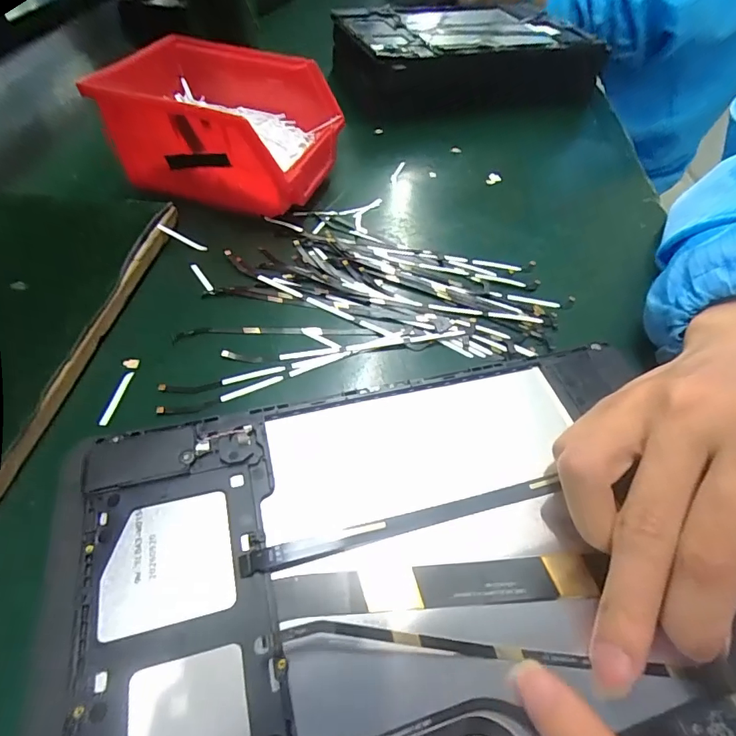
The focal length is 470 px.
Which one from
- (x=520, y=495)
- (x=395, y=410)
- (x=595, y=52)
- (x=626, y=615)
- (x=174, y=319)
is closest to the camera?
(x=626, y=615)

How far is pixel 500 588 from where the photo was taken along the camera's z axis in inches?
6.33

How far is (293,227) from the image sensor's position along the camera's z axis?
0.327 metres

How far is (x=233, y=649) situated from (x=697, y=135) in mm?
887

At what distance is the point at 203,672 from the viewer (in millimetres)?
140

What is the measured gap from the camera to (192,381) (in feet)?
0.782

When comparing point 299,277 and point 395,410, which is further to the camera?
point 299,277

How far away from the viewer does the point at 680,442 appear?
14.8 centimetres

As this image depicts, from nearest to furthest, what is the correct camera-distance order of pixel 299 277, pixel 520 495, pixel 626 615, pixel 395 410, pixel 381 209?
pixel 626 615 → pixel 520 495 → pixel 395 410 → pixel 299 277 → pixel 381 209

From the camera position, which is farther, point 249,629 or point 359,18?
point 359,18

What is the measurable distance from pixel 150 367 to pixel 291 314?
0.081 metres

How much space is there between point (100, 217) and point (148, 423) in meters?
0.170

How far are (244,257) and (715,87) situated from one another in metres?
0.686

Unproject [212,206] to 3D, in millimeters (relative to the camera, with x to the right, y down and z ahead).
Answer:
(-111, -115, 336)

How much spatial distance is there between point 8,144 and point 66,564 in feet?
3.403

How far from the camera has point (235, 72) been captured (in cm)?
35.0

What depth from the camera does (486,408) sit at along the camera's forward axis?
0.219 meters

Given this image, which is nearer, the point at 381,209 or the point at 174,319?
the point at 174,319

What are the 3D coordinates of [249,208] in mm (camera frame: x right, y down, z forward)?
(-83, -112, 329)

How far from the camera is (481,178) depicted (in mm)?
382

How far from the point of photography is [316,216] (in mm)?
337

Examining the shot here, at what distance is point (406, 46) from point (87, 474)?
42.9 centimetres

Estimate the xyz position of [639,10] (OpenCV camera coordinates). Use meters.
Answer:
(0.278, -0.366, 0.482)
